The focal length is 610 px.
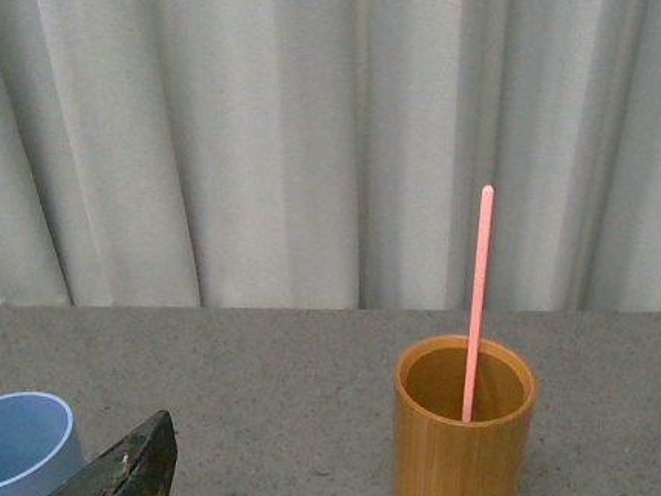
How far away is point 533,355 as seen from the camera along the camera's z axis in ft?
1.870

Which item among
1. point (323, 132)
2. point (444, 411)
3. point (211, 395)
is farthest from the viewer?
point (323, 132)

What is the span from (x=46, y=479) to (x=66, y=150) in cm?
36.5

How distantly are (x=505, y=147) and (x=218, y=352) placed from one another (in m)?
0.353

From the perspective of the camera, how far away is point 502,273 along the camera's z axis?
0.667 metres

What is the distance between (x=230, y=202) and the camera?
2.060ft

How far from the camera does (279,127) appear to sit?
56.5 centimetres

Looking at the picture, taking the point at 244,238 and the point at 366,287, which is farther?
the point at 366,287

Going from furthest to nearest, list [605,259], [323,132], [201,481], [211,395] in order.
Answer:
[605,259]
[323,132]
[211,395]
[201,481]

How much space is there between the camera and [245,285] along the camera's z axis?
2.186 feet

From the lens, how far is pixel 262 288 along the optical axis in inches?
25.99

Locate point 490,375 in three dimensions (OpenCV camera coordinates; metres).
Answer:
(0.103, 0.082, 0.381)

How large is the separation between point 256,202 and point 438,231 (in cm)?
18.5

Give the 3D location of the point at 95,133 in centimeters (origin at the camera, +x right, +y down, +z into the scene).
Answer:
(-21.3, -10.3, 57.5)

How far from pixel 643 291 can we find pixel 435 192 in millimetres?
259

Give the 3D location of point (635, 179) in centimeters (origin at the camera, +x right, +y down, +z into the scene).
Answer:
(31.4, -7.0, 61.2)

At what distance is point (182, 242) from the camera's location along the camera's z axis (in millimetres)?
642

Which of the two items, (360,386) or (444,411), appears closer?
(444,411)

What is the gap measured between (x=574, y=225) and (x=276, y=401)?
34.6 cm

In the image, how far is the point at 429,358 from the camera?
1.249 ft

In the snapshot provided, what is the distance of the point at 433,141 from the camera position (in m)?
0.583

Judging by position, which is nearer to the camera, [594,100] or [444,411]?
[444,411]

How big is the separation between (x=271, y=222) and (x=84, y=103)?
0.649ft
